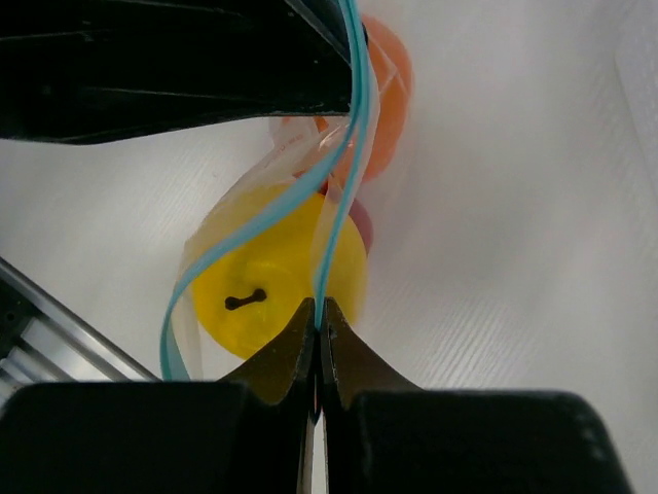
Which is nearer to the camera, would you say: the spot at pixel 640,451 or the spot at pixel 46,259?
the spot at pixel 640,451

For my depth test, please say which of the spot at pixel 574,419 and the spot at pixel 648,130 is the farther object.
the spot at pixel 648,130

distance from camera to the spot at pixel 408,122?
31.4 cm

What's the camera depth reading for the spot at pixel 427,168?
31.1 cm

